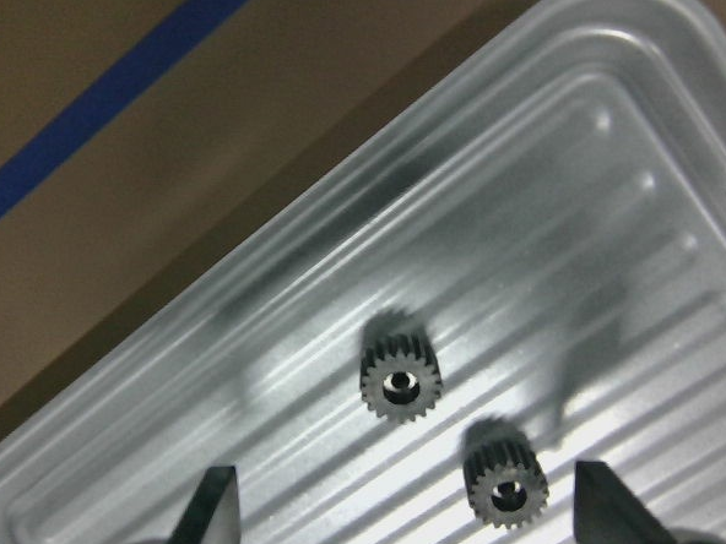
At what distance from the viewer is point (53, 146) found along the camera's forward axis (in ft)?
0.492

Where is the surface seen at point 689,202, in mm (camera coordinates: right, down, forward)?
(80, -17, 138)

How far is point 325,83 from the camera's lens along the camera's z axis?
141 millimetres

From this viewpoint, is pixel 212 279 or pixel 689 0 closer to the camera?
pixel 689 0

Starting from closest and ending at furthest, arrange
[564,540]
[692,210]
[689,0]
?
[689,0]
[692,210]
[564,540]

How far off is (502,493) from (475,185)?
0.267 ft

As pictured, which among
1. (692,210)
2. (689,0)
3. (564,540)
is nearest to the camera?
(689,0)

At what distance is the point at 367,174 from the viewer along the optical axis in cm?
14.1

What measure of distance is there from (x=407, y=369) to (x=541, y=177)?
0.190 ft

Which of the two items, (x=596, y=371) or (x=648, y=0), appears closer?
(x=648, y=0)

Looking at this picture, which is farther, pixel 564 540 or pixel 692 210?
pixel 564 540

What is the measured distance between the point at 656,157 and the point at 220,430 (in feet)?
0.443

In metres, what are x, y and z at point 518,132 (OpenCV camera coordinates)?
(0.038, -0.034, 0.138)

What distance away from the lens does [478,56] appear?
4.91 inches

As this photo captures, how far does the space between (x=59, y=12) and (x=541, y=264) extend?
0.453ft

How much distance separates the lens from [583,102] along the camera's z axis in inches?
5.32

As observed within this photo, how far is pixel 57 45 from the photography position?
0.474ft

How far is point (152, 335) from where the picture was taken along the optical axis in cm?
14.7

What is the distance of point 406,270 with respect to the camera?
147 millimetres

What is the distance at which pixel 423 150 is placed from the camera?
0.140 metres

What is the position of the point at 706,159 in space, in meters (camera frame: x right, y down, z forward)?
(0.083, -0.027, 0.135)

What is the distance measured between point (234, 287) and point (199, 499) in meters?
0.052
